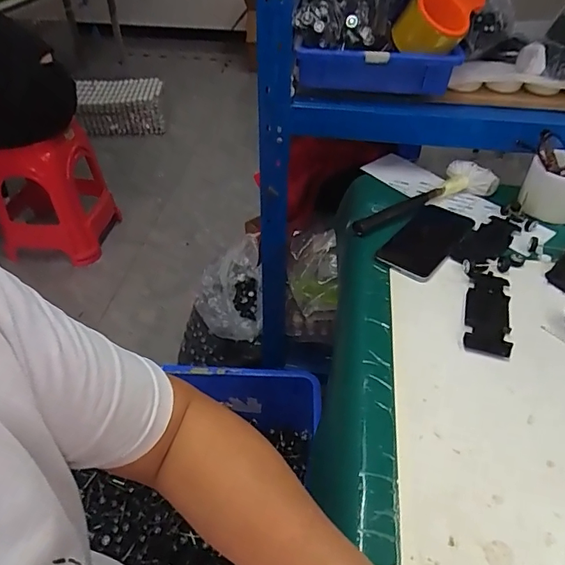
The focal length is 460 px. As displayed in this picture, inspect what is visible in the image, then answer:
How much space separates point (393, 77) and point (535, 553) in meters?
0.61

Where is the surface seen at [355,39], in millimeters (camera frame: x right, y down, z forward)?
(111, -367, 698)

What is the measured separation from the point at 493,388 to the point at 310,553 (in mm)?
270

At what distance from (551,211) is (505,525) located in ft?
1.57

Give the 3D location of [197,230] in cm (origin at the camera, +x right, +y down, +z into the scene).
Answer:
(-38.1, -23.4, 207.8)

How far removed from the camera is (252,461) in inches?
12.62

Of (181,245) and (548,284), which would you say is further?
(181,245)

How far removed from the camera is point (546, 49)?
747 mm

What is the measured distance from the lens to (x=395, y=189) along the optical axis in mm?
737

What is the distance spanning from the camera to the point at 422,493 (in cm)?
37.8

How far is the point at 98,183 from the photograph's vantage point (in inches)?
77.80

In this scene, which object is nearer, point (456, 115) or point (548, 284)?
point (548, 284)

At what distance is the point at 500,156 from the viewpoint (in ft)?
3.79

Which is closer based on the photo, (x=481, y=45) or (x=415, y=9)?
(x=415, y=9)

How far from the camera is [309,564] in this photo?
265 mm

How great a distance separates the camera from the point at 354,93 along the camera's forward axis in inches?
28.35

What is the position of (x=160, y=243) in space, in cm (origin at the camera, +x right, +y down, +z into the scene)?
(-52.9, -17.0, 199.9)

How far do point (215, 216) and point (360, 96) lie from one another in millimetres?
1512

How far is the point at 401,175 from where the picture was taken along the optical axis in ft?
2.48

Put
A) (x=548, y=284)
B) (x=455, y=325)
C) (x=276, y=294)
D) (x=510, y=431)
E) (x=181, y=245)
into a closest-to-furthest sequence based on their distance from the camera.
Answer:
(x=510, y=431)
(x=455, y=325)
(x=548, y=284)
(x=276, y=294)
(x=181, y=245)

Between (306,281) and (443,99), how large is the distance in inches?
15.85

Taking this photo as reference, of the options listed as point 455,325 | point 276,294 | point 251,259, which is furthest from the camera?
point 251,259

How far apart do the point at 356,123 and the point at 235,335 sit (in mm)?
671
